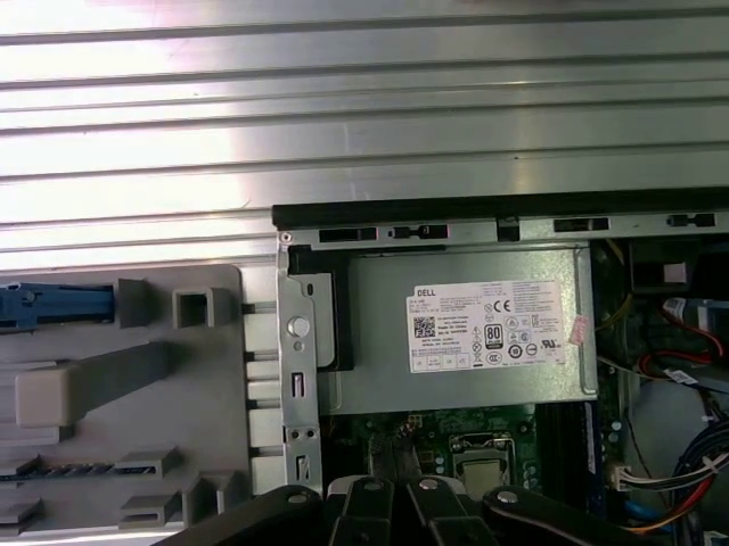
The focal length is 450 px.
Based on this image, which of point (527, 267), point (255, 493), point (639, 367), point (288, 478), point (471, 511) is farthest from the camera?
point (255, 493)

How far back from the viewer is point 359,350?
8.58 inches

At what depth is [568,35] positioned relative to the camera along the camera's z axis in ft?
1.278

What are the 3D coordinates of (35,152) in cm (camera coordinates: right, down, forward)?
(-27.7, -10.6, 37.5)

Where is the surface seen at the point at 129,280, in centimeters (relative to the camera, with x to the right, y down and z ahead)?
(-18.2, 0.2, 34.5)

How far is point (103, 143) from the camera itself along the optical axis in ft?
1.235

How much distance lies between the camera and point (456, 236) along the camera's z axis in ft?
0.694

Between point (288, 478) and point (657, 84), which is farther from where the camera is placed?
point (657, 84)

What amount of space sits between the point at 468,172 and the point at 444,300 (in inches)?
7.80

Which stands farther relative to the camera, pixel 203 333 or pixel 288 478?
pixel 203 333

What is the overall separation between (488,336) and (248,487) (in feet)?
0.837

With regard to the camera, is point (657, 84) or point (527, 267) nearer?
point (527, 267)

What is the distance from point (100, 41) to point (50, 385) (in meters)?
0.304

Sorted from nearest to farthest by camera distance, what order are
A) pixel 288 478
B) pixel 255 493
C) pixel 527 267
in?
pixel 288 478, pixel 527 267, pixel 255 493

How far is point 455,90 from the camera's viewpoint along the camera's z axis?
385 millimetres

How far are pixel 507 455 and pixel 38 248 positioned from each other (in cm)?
42.2

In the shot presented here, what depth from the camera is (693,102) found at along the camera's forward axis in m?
0.389

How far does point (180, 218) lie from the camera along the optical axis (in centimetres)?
37.7

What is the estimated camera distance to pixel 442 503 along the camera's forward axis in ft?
0.338

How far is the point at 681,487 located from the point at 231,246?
15.26 inches

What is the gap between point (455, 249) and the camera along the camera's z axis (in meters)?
0.220

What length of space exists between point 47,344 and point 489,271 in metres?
0.352

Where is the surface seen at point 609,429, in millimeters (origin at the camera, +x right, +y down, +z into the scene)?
(195, 121, 355)
